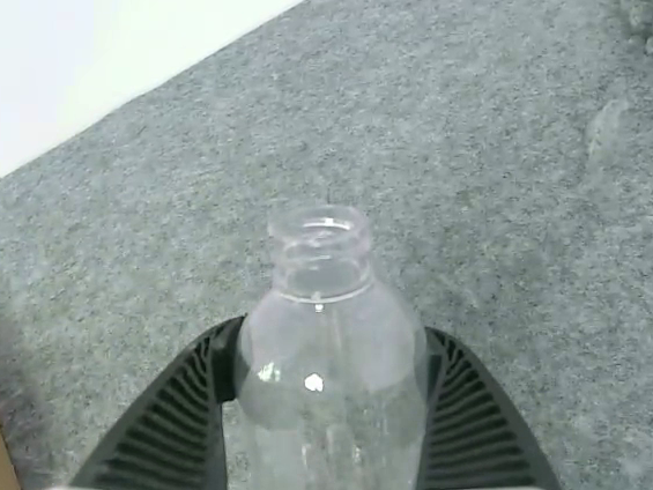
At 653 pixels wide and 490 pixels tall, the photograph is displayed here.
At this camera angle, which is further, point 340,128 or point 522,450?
point 340,128

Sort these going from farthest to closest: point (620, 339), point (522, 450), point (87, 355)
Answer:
point (87, 355) → point (620, 339) → point (522, 450)

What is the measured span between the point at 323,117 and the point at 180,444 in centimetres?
28.5

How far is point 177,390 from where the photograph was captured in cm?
10.5

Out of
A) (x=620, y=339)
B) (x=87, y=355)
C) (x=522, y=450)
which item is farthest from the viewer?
(x=87, y=355)

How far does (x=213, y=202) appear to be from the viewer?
338 mm

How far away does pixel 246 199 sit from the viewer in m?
0.330

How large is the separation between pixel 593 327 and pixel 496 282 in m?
0.045

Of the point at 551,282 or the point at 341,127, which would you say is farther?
the point at 341,127

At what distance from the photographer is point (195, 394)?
105 millimetres

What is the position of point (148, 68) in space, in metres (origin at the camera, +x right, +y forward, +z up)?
(-0.143, 0.428, 0.142)

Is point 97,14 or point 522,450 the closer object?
point 522,450

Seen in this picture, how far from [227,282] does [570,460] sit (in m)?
0.191

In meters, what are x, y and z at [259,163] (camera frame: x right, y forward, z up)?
(-0.044, 0.343, 0.053)

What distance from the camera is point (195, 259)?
0.314 metres

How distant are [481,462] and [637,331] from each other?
0.546ft

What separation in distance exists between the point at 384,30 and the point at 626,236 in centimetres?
22.8

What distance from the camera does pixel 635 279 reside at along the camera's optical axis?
22.5 centimetres

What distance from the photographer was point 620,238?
23.7 centimetres

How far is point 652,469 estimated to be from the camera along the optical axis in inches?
7.33

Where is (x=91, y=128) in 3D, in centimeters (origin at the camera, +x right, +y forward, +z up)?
(-18.2, 41.4, 9.0)

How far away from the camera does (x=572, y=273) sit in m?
0.235

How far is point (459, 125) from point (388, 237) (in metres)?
0.088
